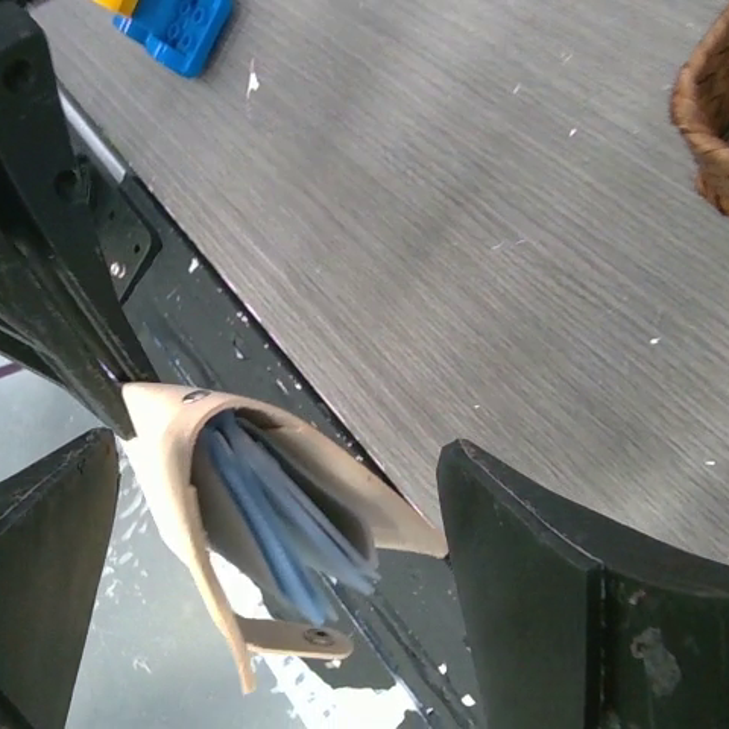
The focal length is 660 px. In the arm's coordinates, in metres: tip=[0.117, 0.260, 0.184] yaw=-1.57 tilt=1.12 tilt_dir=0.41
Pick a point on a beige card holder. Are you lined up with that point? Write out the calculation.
Beige card holder: at (172, 409)
Going straight down, the gripper lands at: (323, 439)
Offset right in the picture ≈ -0.032 m
Offset up in the picture ≈ 0.008 m
Picture right, in the arm's axes = (cos(yaw), sin(yaw)) = (cos(-1.57), sin(-1.57)) = (0.001, -1.000)
Picture up, in the arm's axes = (-sin(yaw), cos(yaw)) = (1.000, 0.001)
Move = offset right * picture right + offset up * picture up = -0.032 * (0.001, -1.000) + 0.008 * (1.000, 0.001) = (0.008, 0.032) m
New position = tip + move = (0.117, 0.260) + (0.008, 0.032) = (0.125, 0.292) m
Distance to move = sqrt(0.008^2 + 0.032^2) = 0.033 m
Lined up (within 0.02 m)? 0.033 >= 0.02, so no
